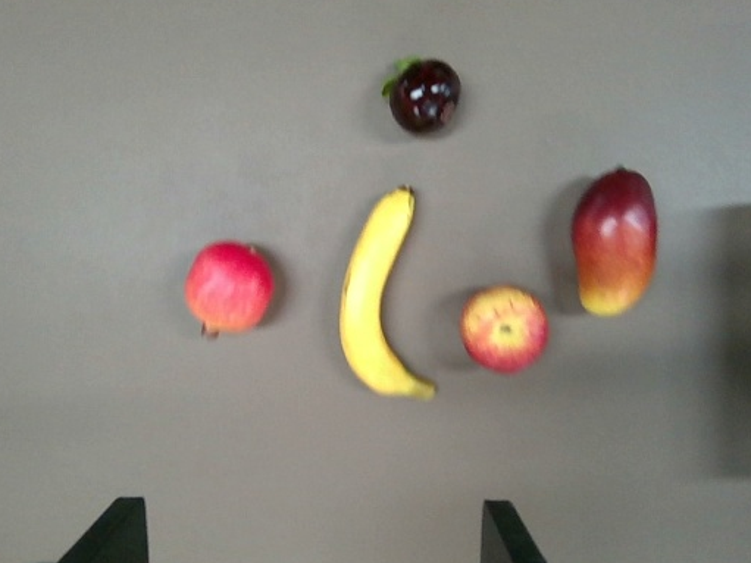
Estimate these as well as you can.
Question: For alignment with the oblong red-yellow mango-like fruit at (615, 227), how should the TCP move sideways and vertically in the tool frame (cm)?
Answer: right 22, up 11

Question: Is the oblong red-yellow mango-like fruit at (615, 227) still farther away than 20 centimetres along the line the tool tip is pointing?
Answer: yes

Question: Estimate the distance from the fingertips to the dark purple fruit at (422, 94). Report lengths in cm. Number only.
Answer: 39

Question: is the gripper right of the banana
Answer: no

